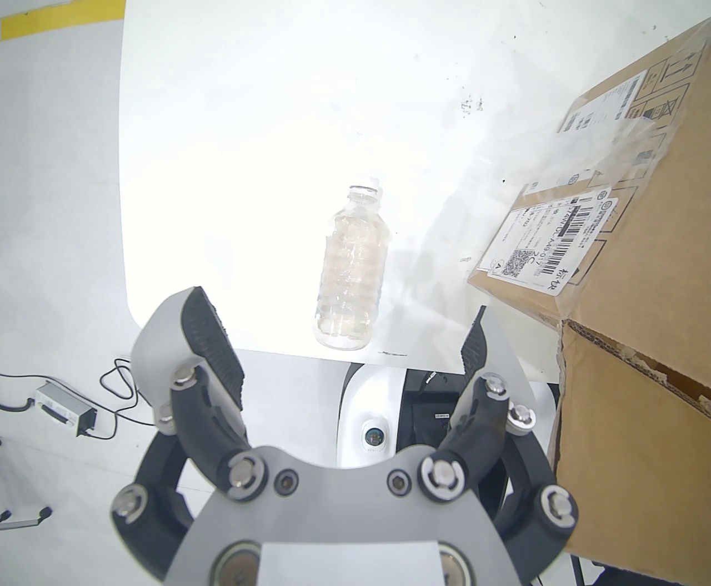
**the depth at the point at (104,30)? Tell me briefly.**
It's 32.1 in away.

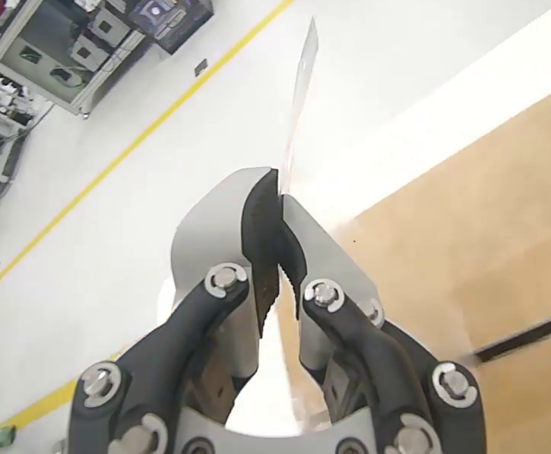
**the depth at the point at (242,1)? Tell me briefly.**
It's 89.0 in away.

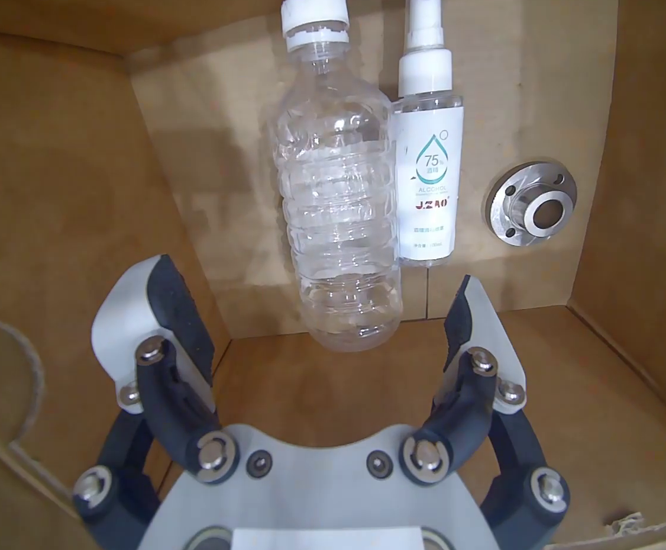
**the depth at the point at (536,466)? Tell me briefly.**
It's 2.8 in away.

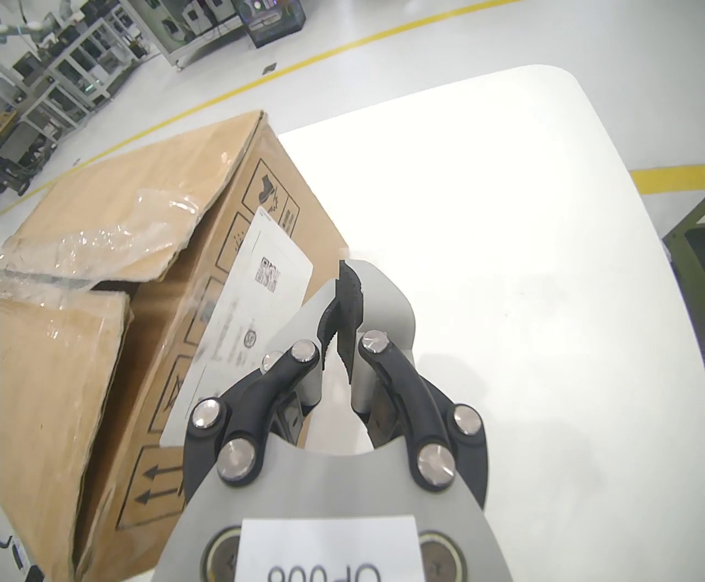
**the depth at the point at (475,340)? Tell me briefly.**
It's 8.3 in away.

